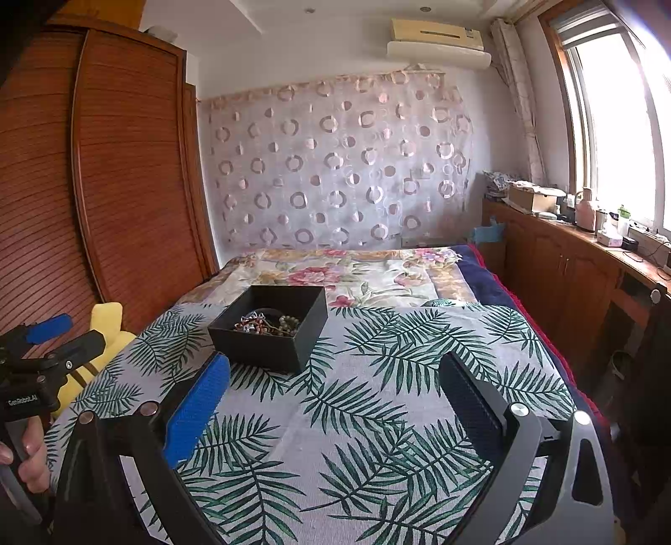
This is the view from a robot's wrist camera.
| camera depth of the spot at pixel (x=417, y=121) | 1.709 m |
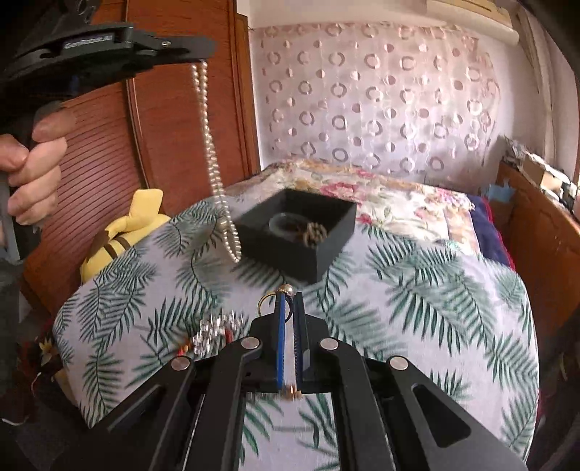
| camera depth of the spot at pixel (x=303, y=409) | 0.149 m |
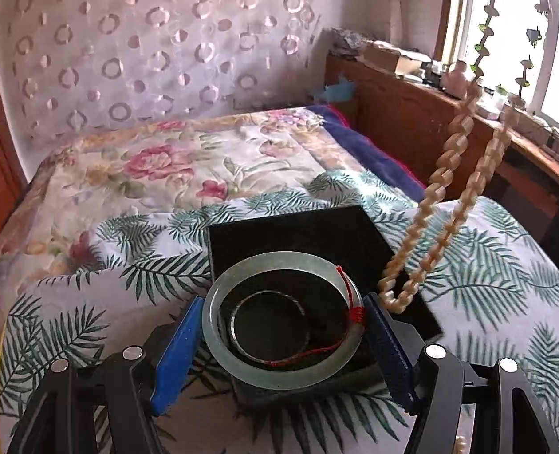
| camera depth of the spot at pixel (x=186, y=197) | 0.747 m |
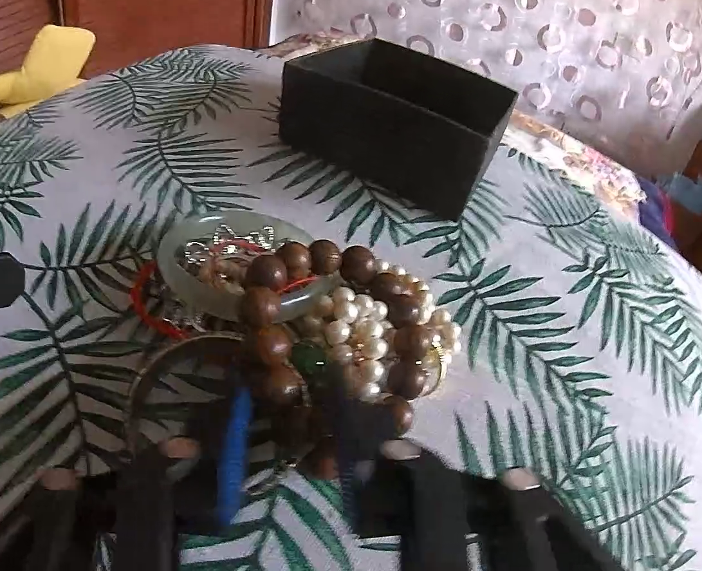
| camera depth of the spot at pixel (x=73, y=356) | 0.125 m |
